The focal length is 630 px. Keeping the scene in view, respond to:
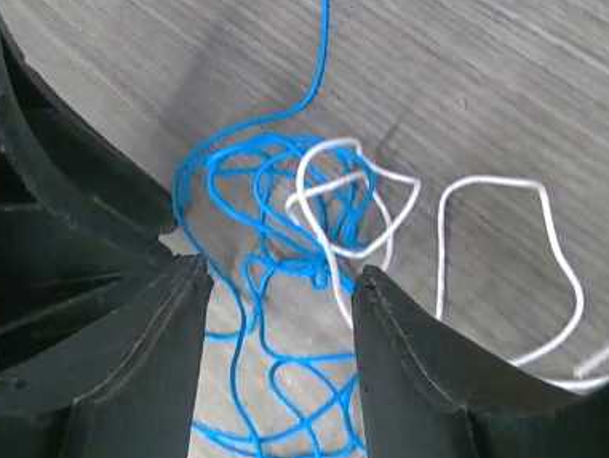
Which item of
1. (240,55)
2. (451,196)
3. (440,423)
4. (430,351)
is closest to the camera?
(440,423)

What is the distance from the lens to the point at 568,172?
18.3cm

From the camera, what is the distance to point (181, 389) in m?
0.117

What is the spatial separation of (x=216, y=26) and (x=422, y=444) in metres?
0.195

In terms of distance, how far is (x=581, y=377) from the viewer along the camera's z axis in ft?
0.609

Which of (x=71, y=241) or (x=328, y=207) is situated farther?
(x=328, y=207)

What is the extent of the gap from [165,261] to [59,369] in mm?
114

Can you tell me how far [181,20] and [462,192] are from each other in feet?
0.422

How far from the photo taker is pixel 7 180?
148 millimetres

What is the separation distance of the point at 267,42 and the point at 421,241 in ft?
0.296

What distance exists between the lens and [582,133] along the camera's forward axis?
0.591 feet

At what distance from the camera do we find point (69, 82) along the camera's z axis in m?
0.272

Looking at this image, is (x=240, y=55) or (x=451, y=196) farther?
(x=240, y=55)

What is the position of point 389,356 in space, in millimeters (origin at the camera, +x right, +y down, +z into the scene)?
(13, 19, 96)

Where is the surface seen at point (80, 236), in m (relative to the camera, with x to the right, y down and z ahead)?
(-0.061, 0.002, 0.169)

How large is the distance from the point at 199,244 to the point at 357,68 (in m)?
0.091

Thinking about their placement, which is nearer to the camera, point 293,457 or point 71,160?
point 71,160

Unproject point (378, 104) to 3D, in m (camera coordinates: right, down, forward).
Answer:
(0.024, -0.041, 0.207)

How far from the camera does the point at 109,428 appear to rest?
0.231ft

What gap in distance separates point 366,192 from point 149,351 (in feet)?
0.420

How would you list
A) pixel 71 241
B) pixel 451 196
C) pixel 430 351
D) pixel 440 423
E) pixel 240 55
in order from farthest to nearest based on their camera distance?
pixel 240 55, pixel 451 196, pixel 71 241, pixel 430 351, pixel 440 423

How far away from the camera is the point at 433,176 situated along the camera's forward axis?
20.1 centimetres

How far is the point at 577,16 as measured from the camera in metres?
0.178
